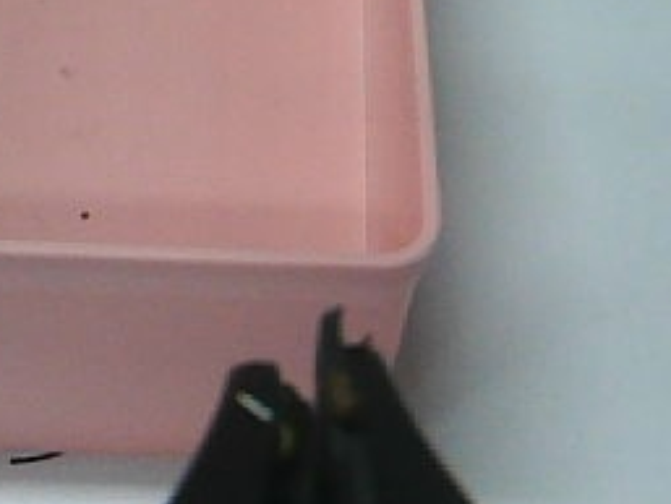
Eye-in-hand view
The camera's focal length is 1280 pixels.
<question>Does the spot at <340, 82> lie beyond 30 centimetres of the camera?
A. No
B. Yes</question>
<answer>B. Yes</answer>
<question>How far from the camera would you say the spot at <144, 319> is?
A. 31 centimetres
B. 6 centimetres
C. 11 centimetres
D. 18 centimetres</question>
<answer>A. 31 centimetres</answer>
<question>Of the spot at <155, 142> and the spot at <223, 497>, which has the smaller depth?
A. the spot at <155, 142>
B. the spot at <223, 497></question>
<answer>B. the spot at <223, 497></answer>
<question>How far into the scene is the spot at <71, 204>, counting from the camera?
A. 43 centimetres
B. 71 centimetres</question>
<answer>A. 43 centimetres</answer>
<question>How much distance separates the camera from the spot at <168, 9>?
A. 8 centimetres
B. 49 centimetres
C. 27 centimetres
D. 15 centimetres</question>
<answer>B. 49 centimetres</answer>
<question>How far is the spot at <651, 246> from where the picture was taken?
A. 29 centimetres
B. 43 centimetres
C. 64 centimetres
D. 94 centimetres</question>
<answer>B. 43 centimetres</answer>
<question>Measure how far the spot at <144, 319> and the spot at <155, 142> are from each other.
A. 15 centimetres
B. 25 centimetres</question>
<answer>A. 15 centimetres</answer>
